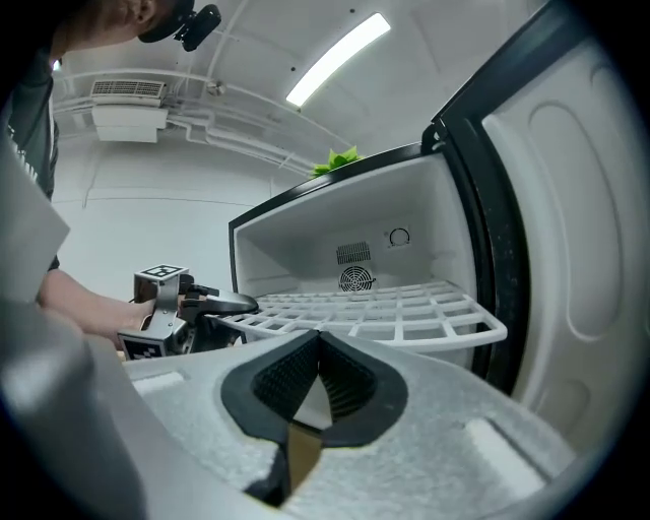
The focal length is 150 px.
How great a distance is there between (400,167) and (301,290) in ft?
1.308

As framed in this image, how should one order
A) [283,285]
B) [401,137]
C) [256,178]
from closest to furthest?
[283,285] → [256,178] → [401,137]

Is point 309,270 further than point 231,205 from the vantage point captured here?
No

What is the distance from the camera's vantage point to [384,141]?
2889 mm

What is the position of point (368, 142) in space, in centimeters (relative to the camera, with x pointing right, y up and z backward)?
(104.5, 262.6, -293.9)

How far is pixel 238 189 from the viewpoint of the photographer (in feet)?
6.691

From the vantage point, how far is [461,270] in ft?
0.436

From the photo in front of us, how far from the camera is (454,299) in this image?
14.0 cm

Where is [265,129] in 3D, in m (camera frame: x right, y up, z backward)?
(-0.988, 2.212, -2.092)

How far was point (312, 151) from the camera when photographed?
9.077ft

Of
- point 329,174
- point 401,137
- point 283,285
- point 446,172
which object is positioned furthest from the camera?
point 401,137

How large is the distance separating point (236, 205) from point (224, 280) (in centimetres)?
109.1

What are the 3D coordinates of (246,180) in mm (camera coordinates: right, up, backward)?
(-1217, 1226, -2134)

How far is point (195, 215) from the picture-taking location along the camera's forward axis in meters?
1.601

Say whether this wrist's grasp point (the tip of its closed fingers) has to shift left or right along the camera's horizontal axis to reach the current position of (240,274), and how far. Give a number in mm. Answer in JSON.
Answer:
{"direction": "left", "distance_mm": 163}

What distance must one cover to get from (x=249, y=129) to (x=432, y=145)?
116.12 inches

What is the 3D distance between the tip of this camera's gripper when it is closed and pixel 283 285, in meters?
0.307

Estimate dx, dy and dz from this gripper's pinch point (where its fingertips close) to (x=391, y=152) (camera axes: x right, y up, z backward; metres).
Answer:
(0.090, 0.178, -0.047)

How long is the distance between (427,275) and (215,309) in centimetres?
40.2

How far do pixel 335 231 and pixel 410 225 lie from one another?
0.606ft

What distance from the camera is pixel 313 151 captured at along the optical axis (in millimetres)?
2776

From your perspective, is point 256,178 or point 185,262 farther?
point 256,178

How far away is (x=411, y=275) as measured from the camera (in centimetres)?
31.9

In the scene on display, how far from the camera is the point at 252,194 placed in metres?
2.186

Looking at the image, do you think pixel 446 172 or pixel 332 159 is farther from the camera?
pixel 332 159

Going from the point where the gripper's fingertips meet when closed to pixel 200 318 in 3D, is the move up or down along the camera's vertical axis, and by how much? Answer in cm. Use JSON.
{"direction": "down", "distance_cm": 3.4}

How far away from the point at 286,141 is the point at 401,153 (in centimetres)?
312.6
